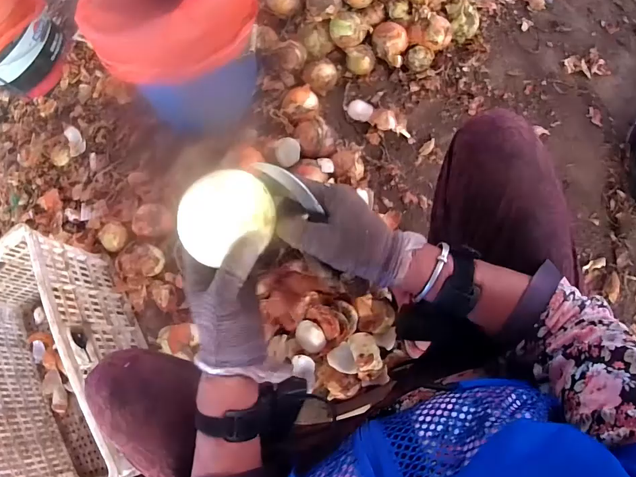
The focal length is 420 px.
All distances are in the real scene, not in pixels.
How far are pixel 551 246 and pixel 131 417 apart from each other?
18.17 inches

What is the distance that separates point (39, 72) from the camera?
953mm

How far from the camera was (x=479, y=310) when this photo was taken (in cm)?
35.2

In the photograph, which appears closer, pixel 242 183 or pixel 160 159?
pixel 242 183

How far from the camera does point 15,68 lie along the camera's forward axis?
88.0 centimetres

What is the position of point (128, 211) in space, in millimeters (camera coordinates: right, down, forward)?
(-447, -59, 909)

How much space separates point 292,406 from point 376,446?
4.75 inches

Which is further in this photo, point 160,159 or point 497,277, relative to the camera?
point 160,159

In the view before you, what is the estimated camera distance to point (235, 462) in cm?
34.4

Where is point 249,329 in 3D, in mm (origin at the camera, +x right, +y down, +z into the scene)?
(-59, 82, 363)

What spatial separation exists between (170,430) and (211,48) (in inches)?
22.99

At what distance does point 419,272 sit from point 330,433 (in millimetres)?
235

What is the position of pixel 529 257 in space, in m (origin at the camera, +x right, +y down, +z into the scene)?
(0.221, 0.027, 0.387)

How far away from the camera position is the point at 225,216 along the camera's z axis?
1.130ft

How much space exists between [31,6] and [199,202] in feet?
3.325

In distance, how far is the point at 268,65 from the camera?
34.03 inches

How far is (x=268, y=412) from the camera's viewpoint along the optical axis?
37.7 centimetres

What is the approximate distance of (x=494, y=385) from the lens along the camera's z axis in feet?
0.983

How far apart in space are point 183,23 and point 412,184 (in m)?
0.532

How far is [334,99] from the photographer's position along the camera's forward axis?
2.926ft
